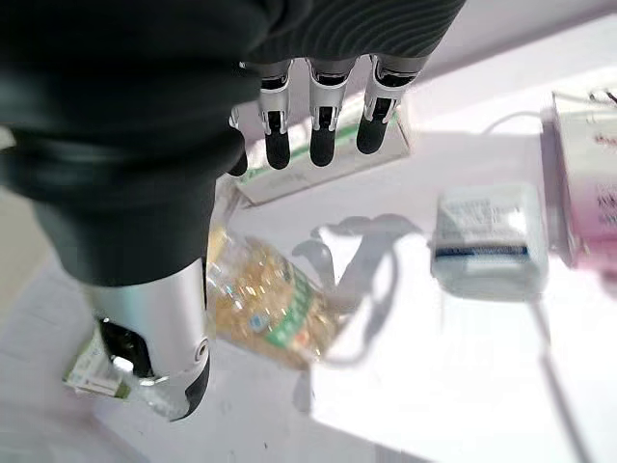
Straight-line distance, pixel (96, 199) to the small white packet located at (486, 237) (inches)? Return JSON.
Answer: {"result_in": 5.3}
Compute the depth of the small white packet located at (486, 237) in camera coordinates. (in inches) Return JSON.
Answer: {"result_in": 4.9}
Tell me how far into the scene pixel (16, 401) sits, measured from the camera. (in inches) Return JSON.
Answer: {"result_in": 9.1}
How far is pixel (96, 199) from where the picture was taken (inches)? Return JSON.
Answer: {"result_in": 1.8}
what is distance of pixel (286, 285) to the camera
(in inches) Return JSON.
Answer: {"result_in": 6.1}
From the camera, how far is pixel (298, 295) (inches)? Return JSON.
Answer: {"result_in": 6.2}
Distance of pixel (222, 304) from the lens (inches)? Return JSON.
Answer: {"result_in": 5.5}
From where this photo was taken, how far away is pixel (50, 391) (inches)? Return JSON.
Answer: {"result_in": 9.7}
